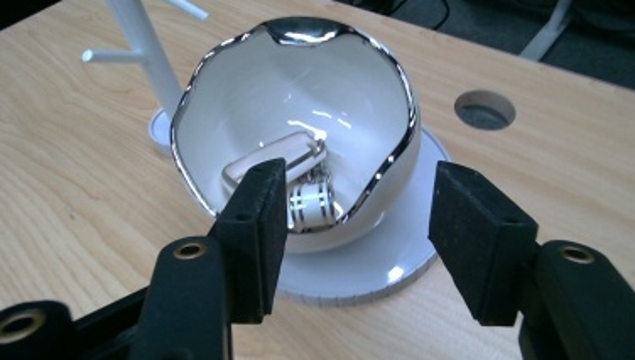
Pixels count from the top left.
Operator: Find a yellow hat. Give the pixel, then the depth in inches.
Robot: There isn't a yellow hat in this view.
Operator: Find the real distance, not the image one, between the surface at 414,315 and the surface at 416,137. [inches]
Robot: Around 4.2 in, point to point.
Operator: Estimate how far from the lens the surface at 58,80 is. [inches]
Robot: 15.4 in.
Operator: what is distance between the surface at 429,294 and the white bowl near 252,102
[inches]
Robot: Just about 6.6 in.
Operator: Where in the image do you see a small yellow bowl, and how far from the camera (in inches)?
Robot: I don't see a small yellow bowl.
